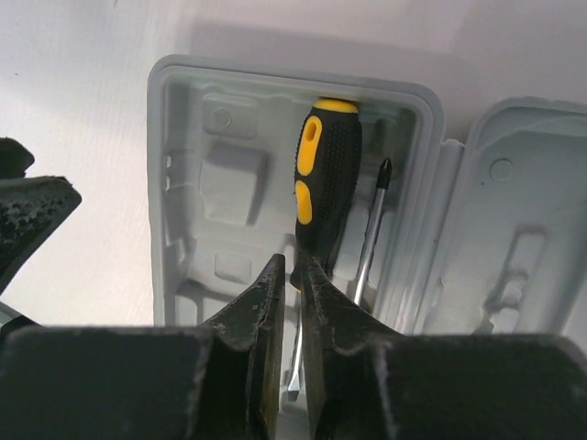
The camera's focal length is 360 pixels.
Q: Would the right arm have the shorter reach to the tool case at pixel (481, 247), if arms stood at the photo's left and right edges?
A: yes
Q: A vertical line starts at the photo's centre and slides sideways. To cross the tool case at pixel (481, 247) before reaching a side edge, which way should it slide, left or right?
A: right
